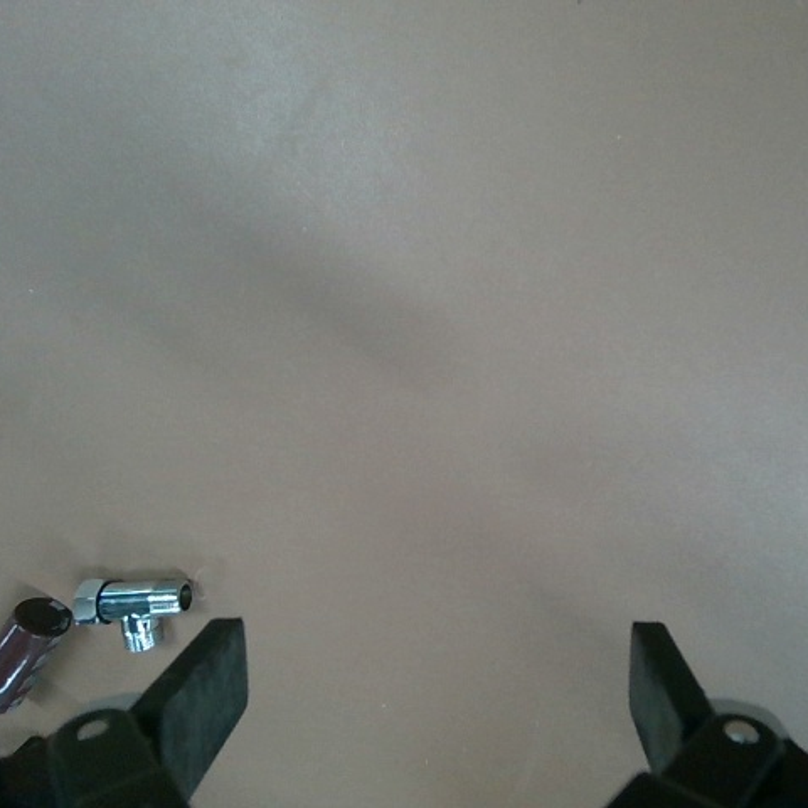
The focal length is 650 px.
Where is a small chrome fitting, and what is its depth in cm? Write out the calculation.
Pixel: (138, 605)
Opposite edges: (132, 583), (132, 652)
Apparent size = 652 - 583 = 69 px
Physical size ≈ 3.9 cm
Distance from the camera = focal length × physical size / apparent size = 650 × 3.9 / 69 = 36.7 cm
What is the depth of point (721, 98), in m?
0.312
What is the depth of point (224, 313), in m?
0.343
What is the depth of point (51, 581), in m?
0.373
